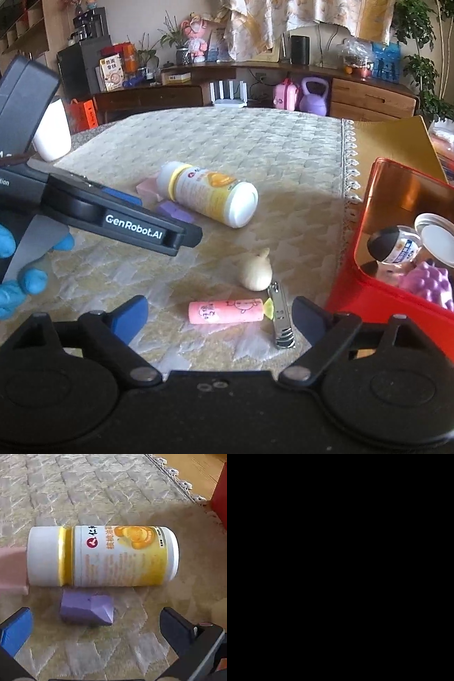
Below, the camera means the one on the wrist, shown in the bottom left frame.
How long is it, the purple block at pixel (85,607), in inches?
Answer: Approximately 1.5 in.
Kindly provide the distance between the pink block at pixel (1,571) and the purple block at pixel (85,607). I need it in inches.
Answer: Approximately 3.0 in.
how wide the purple block at pixel (85,607) is, in inches?
Answer: Approximately 0.9 in.
